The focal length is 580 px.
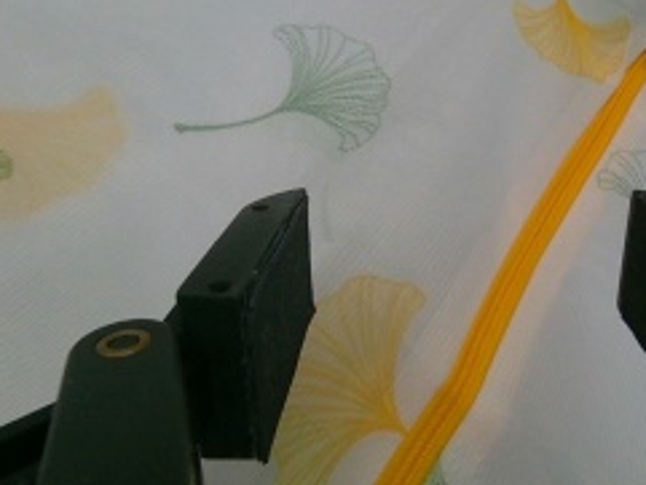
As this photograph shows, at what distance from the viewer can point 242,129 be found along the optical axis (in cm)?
16.6

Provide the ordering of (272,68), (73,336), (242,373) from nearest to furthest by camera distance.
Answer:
(242,373) → (73,336) → (272,68)

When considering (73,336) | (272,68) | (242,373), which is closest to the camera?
(242,373)

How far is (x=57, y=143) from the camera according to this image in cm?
15.6

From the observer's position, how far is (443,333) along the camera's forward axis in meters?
0.156

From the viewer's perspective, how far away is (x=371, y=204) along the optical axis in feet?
0.541

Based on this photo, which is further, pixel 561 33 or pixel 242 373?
pixel 561 33

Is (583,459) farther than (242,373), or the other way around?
(583,459)

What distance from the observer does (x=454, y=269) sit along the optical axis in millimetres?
163

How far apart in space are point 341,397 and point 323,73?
9.5 centimetres

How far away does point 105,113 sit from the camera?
0.528ft

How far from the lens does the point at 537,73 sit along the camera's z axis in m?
0.192

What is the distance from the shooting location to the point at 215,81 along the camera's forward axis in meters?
0.170

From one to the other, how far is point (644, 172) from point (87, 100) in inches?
6.86

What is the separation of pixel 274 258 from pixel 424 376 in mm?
82

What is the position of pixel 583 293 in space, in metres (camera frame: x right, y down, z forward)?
(0.079, 0.016, 0.167)

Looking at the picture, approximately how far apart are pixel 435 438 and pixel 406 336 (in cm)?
2.7

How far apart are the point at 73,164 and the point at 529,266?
0.413 feet

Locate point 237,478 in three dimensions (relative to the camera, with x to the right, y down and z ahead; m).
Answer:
(-0.019, 0.053, 0.136)

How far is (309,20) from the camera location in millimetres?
183

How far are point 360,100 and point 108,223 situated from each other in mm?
78

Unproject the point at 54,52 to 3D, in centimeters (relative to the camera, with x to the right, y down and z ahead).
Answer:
(-7.0, -5.1, 16.4)
